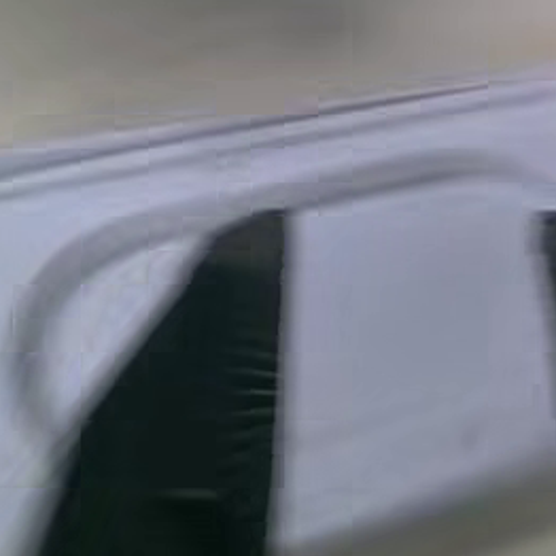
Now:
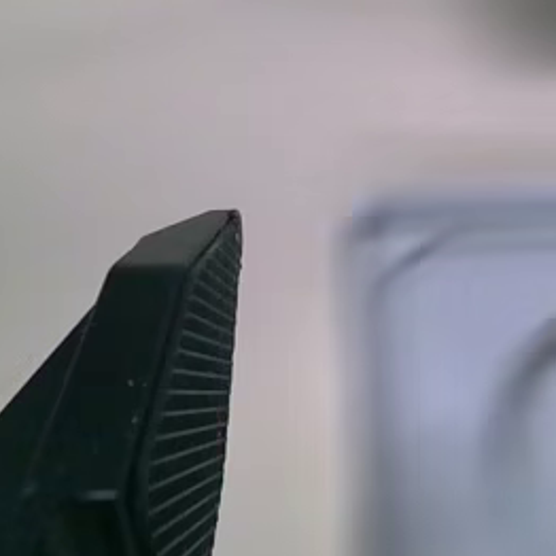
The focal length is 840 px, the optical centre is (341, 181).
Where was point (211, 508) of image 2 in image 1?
on the gripper
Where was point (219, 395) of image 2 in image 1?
on the gripper
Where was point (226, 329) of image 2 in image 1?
on the gripper
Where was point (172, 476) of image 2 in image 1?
on the gripper
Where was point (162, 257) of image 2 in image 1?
on the gripper
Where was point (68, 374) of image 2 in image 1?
on the gripper
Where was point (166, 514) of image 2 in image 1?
on the gripper
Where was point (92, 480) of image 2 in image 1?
on the gripper
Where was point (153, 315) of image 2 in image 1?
on the gripper
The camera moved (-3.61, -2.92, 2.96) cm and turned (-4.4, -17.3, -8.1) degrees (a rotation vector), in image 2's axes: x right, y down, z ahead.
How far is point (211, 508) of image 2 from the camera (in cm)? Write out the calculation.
Match in image 1: it moves with the camera, so can't triangulate
Estimated depth ≈ 7.8 cm
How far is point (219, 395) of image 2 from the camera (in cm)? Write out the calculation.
Match in image 1: it moves with the camera, so can't triangulate
Estimated depth ≈ 8.3 cm
